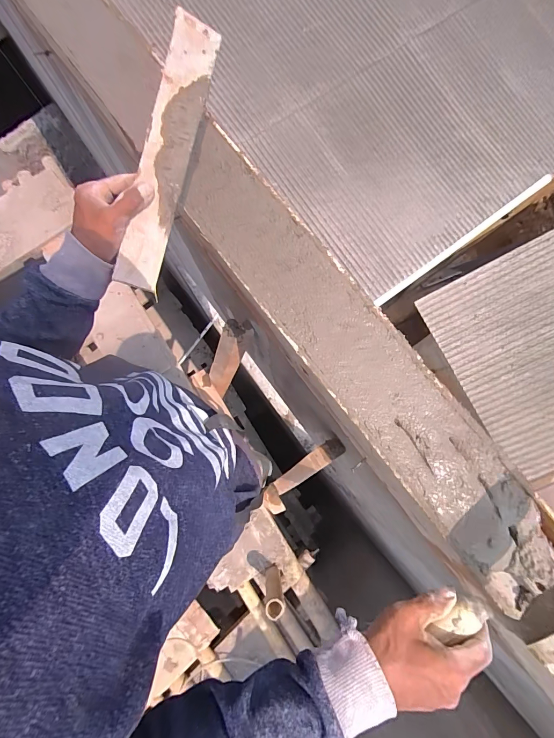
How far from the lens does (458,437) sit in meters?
0.441

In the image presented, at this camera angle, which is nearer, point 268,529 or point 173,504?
point 173,504

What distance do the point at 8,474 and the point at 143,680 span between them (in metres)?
0.153

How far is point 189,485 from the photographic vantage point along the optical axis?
0.329m

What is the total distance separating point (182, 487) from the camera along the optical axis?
0.315m

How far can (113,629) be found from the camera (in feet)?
0.645

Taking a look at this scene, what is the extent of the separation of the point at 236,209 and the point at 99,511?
0.441 m

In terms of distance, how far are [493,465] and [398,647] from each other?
0.238 metres

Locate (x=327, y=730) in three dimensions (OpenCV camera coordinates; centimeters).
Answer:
(4.0, 28.5, 28.3)

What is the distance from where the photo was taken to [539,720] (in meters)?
0.998

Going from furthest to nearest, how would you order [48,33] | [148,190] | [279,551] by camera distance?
1. [279,551]
2. [48,33]
3. [148,190]

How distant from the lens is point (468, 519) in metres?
0.420

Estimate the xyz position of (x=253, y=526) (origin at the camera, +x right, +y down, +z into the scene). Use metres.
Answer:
(-0.114, 0.780, 1.760)

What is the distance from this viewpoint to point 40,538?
17.5 centimetres

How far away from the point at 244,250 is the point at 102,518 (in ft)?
1.278

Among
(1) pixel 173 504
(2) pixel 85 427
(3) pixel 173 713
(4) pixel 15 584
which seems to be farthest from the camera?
(3) pixel 173 713

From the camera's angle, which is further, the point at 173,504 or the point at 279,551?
the point at 279,551

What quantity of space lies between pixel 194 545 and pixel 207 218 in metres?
0.422

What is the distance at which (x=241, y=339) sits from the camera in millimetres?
788

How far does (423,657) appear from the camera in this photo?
307 mm

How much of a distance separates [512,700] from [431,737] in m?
0.337

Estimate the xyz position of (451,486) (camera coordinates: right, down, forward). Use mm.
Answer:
(213, 142, 429)

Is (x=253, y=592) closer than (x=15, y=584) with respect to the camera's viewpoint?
No
